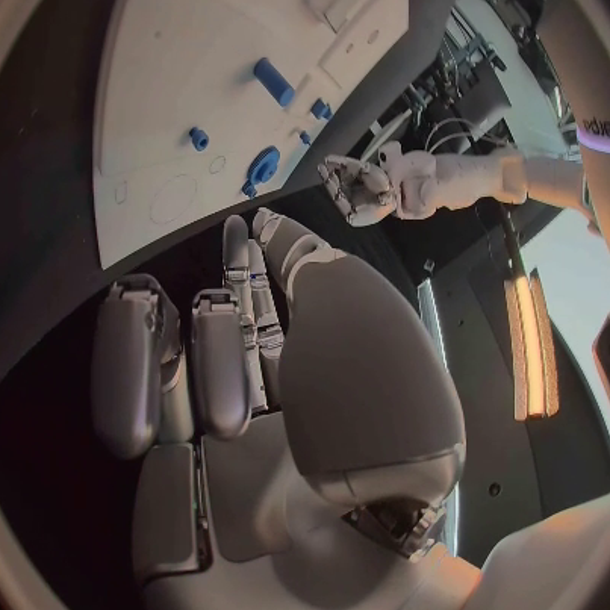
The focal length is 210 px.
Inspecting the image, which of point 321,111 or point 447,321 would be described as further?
point 447,321

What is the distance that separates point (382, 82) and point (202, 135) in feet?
1.57

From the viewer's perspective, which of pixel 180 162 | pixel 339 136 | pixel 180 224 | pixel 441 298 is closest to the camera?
pixel 180 162

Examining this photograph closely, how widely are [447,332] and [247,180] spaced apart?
270.6 centimetres

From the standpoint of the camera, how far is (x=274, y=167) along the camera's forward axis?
0.972 ft

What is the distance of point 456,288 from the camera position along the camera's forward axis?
8.087 feet

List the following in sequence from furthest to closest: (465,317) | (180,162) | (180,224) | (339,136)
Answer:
(465,317), (339,136), (180,224), (180,162)

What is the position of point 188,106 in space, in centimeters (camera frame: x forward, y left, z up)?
(11.3, 9.2, 12.3)

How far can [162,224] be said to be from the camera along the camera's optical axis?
20.3 centimetres

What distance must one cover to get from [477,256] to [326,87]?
3.41 meters

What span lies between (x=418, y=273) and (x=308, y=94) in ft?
11.49

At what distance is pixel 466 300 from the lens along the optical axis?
86.04 inches

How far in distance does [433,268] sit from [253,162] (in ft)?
11.70

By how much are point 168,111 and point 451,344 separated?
2697mm

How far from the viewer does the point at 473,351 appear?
5.646 feet

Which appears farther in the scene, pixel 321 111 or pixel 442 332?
pixel 442 332

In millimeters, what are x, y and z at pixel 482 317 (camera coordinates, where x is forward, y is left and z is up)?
(1842, -2057, -144)

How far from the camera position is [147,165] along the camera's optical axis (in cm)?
12.4

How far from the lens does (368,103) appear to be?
421 millimetres

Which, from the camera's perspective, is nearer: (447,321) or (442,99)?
(442,99)

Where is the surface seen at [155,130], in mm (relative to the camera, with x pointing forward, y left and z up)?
(106, 114, 103)

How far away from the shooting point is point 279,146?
288 millimetres

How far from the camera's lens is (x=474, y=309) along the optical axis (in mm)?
1999
